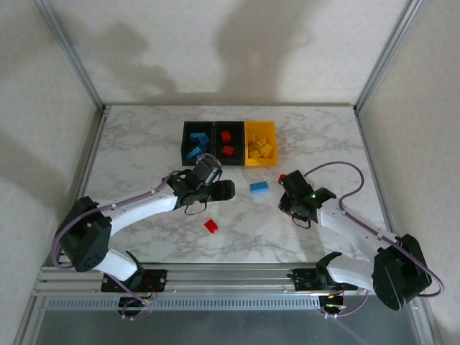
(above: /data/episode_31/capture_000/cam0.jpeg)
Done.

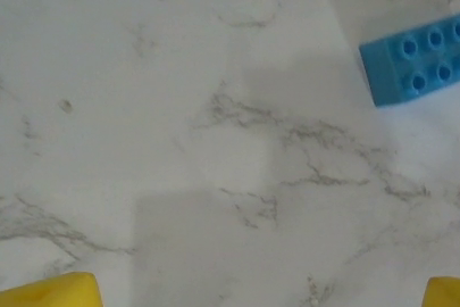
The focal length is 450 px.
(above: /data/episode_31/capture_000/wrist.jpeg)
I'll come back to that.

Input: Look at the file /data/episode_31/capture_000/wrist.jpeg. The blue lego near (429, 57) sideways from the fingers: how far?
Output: Taken left-right from the claw, the blue lego near (429, 57) is located 8 centimeters right.
